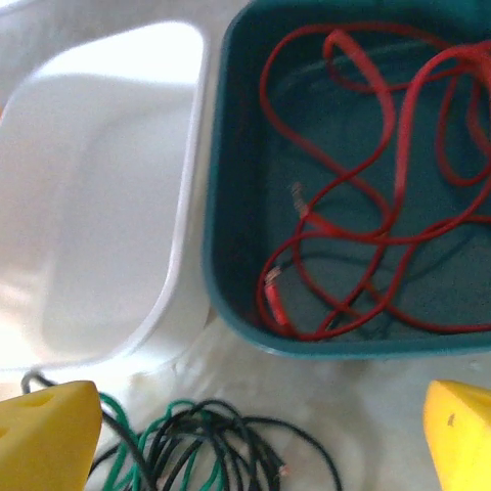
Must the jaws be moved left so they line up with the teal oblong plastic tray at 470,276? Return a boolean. False
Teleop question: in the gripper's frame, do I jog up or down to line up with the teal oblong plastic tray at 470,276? Down
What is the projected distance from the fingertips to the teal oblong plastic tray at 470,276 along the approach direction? Approx. 108 millimeters
